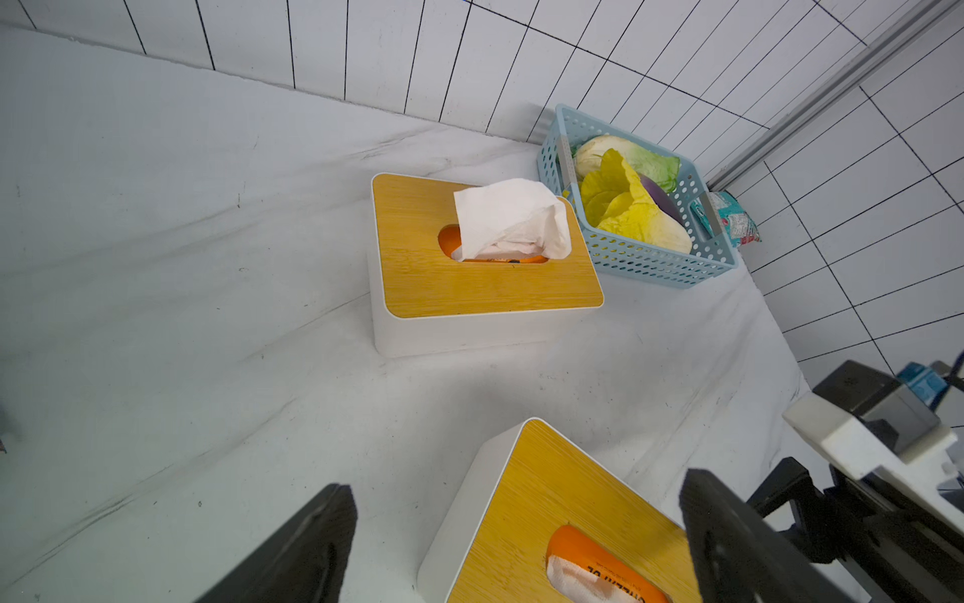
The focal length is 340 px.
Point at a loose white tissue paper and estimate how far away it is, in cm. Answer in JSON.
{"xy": [509, 214], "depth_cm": 26.8}
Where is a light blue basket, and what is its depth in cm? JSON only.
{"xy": [652, 261], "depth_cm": 46.7}
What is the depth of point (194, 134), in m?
0.34
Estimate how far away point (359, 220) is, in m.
0.37
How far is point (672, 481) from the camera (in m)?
0.40
